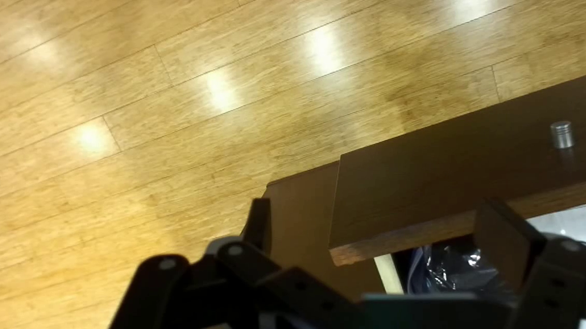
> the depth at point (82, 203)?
Approximately 145 cm.
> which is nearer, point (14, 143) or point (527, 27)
Point (527, 27).
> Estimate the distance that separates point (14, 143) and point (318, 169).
Approximately 111 cm.
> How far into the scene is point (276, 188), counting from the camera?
Approximately 123 cm.
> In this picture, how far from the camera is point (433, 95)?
Approximately 118 cm.
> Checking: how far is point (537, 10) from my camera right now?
Approximately 107 cm.
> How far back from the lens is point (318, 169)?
Approximately 126 cm.
